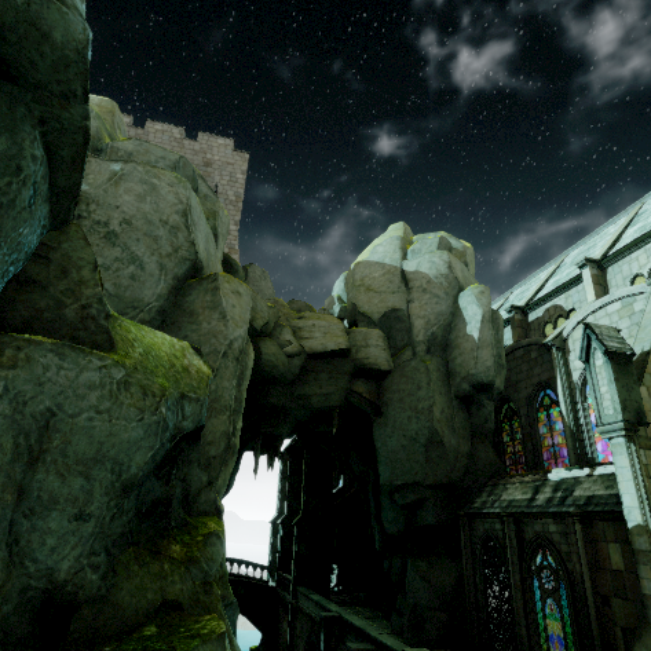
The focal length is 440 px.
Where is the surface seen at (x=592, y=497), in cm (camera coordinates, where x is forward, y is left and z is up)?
(1526, -895, -582)

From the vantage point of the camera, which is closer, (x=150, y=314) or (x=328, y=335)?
(x=150, y=314)

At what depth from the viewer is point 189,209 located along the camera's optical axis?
1126 cm

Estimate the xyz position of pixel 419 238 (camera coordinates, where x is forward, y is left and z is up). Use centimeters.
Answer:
(2951, -604, 565)

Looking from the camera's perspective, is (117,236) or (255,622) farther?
(255,622)

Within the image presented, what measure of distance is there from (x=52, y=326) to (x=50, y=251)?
130 cm

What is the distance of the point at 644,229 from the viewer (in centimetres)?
2431

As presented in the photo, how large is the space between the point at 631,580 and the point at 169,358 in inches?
583

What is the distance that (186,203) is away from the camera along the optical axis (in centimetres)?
1127

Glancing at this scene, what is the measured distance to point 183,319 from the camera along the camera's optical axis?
10431 mm

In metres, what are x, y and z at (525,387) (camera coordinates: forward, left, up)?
(24.41, -10.70, -3.38)

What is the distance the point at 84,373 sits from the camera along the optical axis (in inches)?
198

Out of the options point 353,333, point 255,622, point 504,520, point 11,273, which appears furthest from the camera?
point 255,622

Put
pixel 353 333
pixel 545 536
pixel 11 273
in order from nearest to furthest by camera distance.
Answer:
pixel 11 273, pixel 545 536, pixel 353 333

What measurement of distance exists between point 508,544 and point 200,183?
59.0ft

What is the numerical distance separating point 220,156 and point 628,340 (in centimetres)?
2402

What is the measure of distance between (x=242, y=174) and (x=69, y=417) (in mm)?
25621

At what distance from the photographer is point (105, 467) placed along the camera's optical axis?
16.4 feet

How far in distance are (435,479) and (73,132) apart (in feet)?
67.2

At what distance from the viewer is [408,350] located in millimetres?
24265

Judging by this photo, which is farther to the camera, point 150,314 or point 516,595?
point 516,595

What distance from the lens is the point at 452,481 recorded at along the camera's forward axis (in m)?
21.2

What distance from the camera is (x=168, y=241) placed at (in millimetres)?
10772
